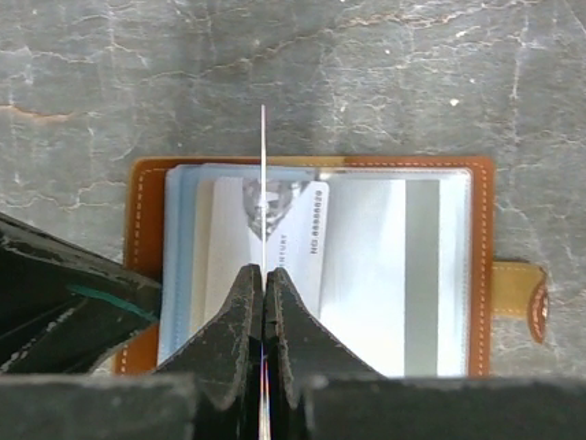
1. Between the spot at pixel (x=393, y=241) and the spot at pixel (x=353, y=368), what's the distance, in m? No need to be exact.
Roughly 0.13m.
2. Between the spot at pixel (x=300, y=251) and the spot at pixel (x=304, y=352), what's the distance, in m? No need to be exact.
Roughly 0.10m.
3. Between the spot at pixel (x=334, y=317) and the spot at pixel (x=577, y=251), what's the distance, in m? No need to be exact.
Roughly 0.10m.
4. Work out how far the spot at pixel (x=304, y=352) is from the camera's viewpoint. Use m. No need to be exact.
Roughly 0.09m.
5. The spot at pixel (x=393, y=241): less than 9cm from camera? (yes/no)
no
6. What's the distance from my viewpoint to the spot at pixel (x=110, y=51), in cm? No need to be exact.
The depth is 24cm.
